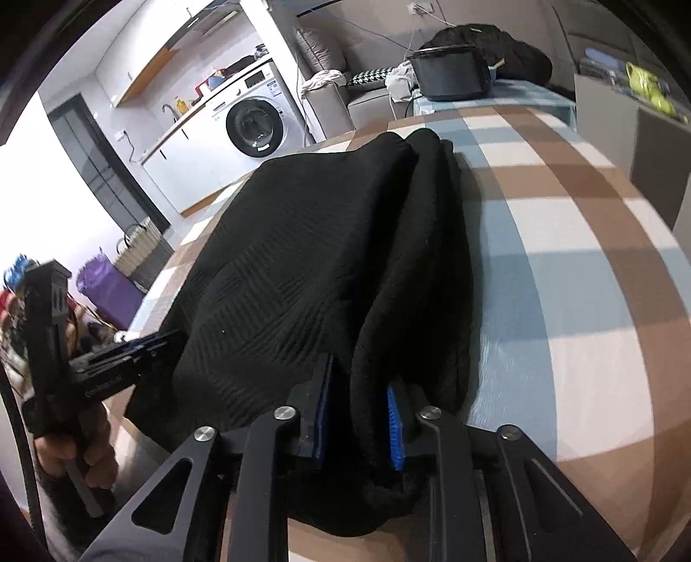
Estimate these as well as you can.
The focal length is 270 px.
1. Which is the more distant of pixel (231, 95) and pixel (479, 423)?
pixel (231, 95)
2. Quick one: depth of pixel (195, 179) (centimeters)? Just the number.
224.4
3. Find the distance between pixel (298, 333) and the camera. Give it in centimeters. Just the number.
16.6
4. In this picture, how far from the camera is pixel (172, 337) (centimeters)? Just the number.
20.7
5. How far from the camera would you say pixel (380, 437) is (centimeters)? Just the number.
9.7
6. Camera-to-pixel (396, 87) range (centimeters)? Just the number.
111.5
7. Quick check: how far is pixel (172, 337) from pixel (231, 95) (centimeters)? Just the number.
228.7
